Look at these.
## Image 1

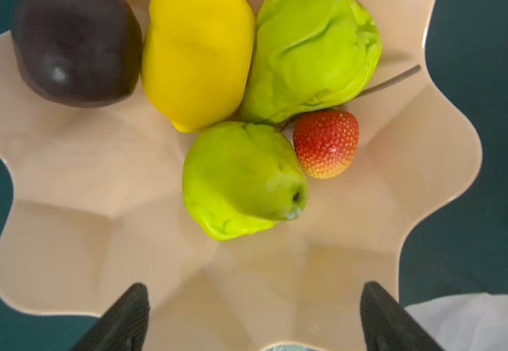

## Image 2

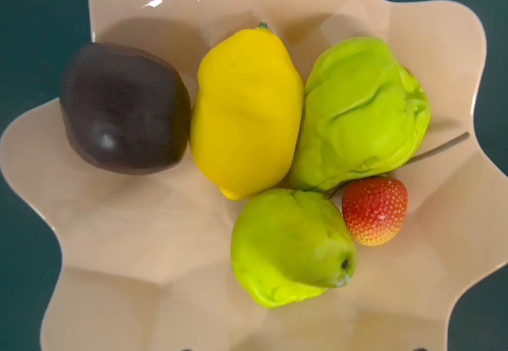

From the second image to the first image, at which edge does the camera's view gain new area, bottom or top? bottom
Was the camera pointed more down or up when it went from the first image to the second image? up
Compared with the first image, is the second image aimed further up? yes
